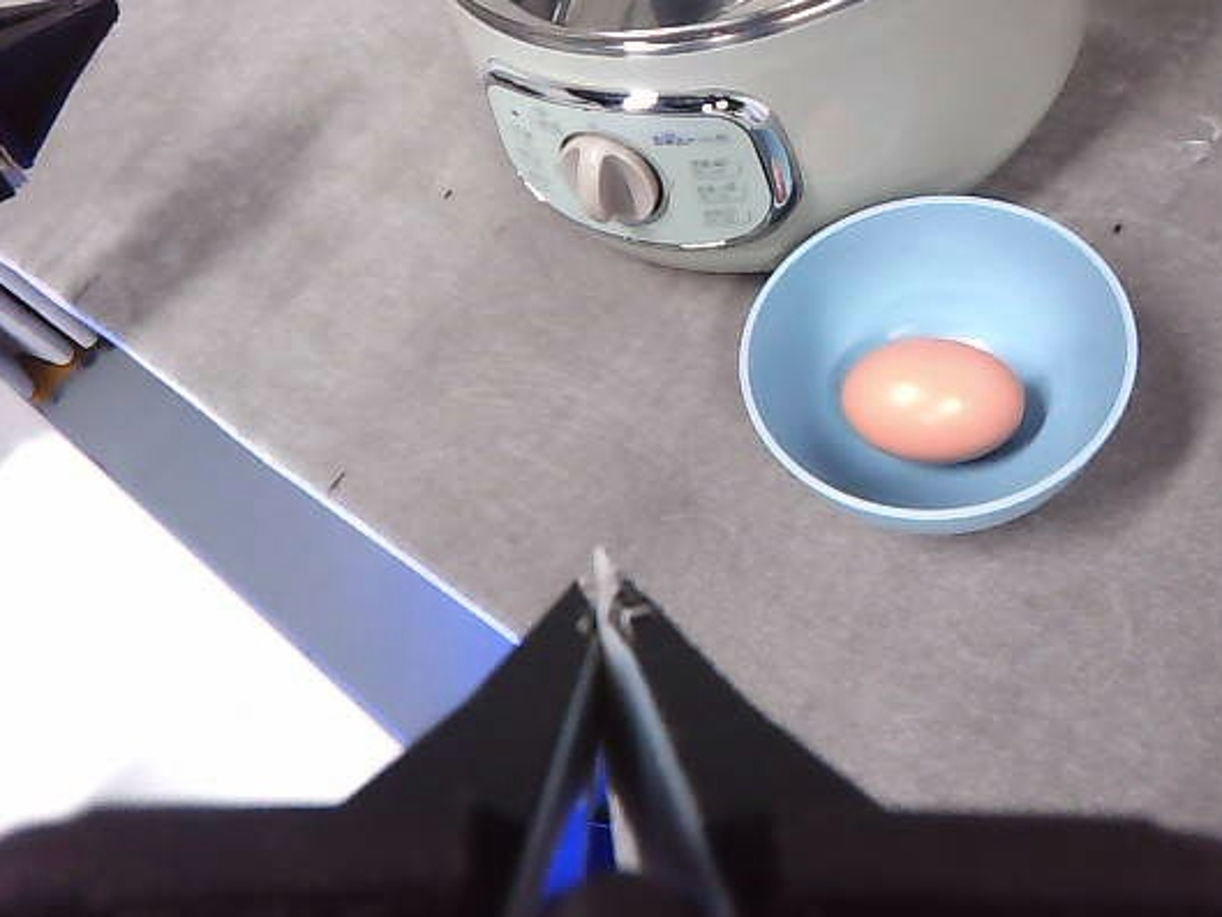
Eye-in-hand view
Along the image's vertical axis, the steamer is displaced from the egg in this direction: up.
the on-screen vertical direction for getting the plate seen at <818, 315> to the steamer is up
Centring the plate seen at <818, 315> horizontally in the photo means moving it to the left.
